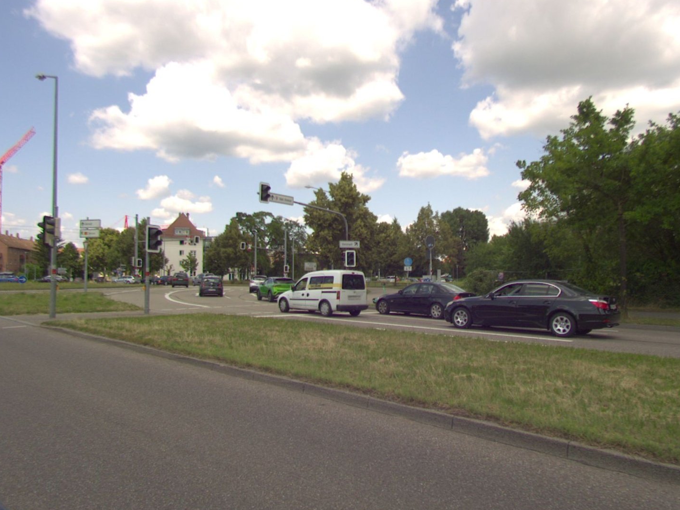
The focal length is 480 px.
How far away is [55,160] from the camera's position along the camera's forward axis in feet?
68.2

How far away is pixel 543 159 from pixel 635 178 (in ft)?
14.5

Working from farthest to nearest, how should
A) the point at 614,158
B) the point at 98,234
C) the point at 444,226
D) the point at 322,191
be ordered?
the point at 444,226
the point at 322,191
the point at 98,234
the point at 614,158

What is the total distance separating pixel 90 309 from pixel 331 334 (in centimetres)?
1358

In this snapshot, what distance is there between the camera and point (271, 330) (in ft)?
36.5

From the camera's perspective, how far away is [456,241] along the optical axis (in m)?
50.3

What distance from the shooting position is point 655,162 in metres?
14.5

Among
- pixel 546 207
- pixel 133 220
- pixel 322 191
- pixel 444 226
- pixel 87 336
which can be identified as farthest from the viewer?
pixel 133 220

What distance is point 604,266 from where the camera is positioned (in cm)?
2181

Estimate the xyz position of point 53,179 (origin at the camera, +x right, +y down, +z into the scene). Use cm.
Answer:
(-1203, -307, 2070)

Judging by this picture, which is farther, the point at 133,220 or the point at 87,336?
the point at 133,220

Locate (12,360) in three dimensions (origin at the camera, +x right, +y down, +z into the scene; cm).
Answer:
(-551, 174, 826)

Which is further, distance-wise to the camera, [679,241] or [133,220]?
[133,220]

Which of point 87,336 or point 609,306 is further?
point 609,306

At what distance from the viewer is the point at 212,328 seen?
11.7m

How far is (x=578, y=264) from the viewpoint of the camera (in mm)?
26106

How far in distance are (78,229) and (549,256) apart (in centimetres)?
2968

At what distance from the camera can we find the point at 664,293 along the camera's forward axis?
20352mm

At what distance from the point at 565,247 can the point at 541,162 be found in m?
4.19

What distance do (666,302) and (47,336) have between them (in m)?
22.9

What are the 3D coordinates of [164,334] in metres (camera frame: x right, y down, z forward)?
(-3.69, 1.63, 10.21)

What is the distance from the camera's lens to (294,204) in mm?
25776

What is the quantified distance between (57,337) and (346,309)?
8794 millimetres
